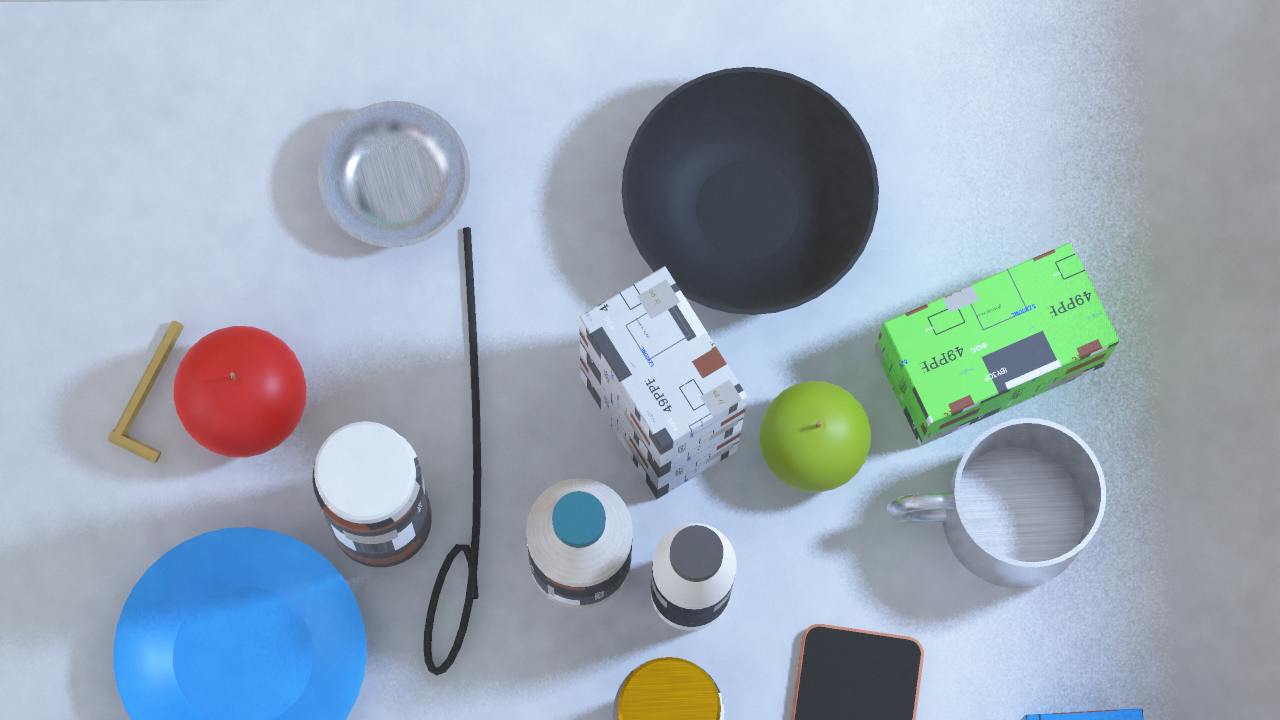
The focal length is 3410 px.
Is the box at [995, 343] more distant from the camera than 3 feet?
Yep.
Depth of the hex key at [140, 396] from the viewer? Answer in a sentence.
The camera sees the hex key at [140, 396] at a depth of 6.7 feet.
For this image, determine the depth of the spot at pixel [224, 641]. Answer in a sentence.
Measured from the camera, the spot at pixel [224, 641] is 6.6 feet away.
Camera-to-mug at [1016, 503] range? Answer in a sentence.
The picture puts the mug at [1016, 503] at a depth of 6.7 feet.
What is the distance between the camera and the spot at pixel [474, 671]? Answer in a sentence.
The spot at pixel [474, 671] lies at roughly 6.6 feet from the camera.
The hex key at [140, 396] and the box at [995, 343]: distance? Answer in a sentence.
Between the hex key at [140, 396] and the box at [995, 343], the distance is 1.7 feet.
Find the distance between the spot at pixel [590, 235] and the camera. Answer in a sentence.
In this image, the depth of the spot at pixel [590, 235] is roughly 6.8 feet.
